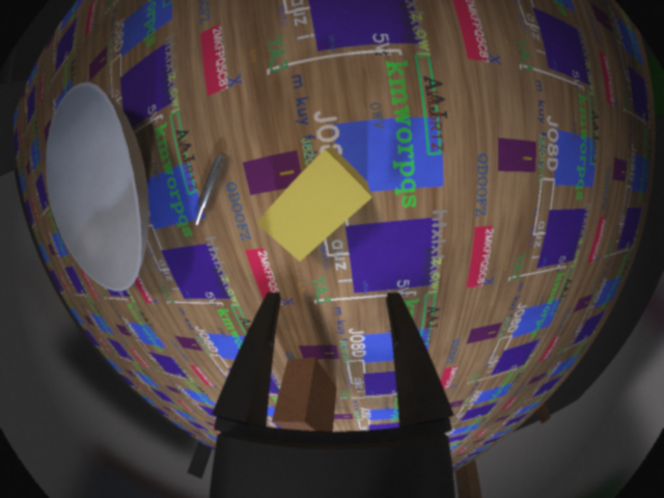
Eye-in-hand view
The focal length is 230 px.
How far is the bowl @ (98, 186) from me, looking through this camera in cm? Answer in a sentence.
As far as I can tell, the bowl @ (98, 186) is 14.7 cm from the camera.

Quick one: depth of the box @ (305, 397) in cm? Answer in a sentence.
In camera coordinates, the box @ (305, 397) has a depth of 17.8 cm.

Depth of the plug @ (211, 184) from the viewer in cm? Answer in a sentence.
Measured from the camera, the plug @ (211, 184) is 13.9 cm away.

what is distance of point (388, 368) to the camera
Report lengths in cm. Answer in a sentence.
The distance from the camera to point (388, 368) is 22.3 cm.

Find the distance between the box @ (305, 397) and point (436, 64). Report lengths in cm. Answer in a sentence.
The 3D distance between the box @ (305, 397) and point (436, 64) comes to 26.9 cm.

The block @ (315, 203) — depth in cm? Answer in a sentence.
The block @ (315, 203) sits 10.9 cm from the camera.

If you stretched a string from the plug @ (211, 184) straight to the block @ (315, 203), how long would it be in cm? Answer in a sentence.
Going straight from the plug @ (211, 184) to the block @ (315, 203) covers 8.3 cm.

